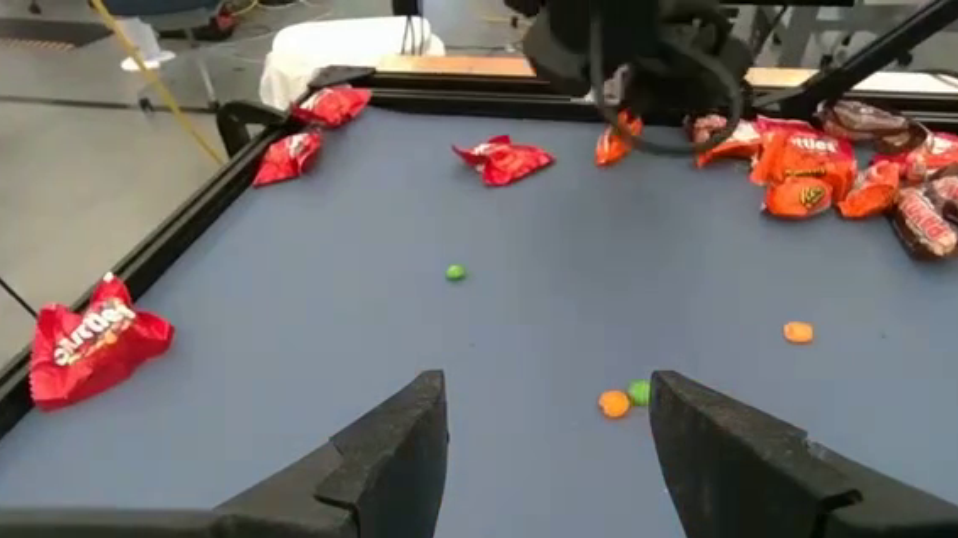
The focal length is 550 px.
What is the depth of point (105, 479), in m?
0.287
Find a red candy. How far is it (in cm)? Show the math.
Location: (92, 345)
Opposite edges: (77, 313), (114, 385)
Span in the image = √((114 − 77)² + (385 − 313)²) = 81 px
True span ≈ 5.0 cm
Distance from the camera = focal length × true span / span in the image = 550 × 5.0 / 81 = 34.0 cm
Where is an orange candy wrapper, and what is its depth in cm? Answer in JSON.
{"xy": [610, 151], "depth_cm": 50.2}
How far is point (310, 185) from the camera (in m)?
0.498
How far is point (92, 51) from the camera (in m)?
3.474
